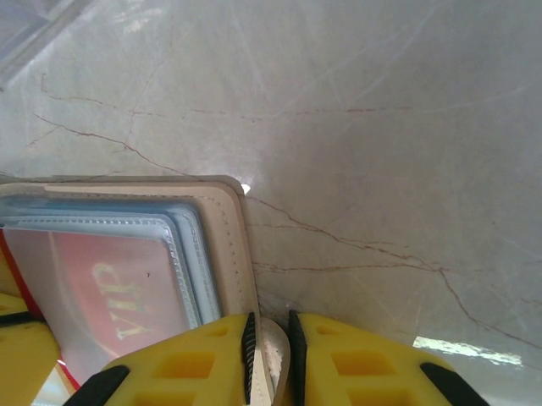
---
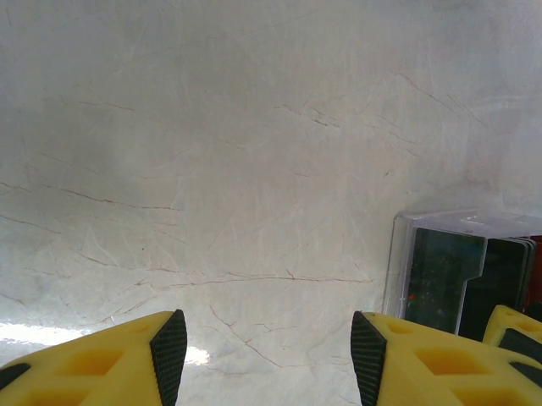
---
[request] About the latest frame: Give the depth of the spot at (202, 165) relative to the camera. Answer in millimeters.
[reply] 138 mm
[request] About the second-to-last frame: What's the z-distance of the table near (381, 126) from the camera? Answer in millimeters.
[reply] 61 mm
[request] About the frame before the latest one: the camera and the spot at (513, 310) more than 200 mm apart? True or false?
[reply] false
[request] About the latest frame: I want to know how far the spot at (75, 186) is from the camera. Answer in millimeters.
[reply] 117 mm
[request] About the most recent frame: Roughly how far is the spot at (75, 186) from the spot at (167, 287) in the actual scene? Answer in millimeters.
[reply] 54 mm
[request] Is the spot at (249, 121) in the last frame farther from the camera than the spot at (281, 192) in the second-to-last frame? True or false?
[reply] true
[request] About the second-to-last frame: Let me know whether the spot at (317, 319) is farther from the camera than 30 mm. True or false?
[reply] true
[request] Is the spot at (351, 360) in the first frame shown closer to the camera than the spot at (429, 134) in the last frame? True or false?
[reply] true
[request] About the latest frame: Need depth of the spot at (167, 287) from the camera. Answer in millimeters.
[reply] 140 mm
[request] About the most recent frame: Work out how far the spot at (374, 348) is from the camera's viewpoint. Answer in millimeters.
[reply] 75 mm
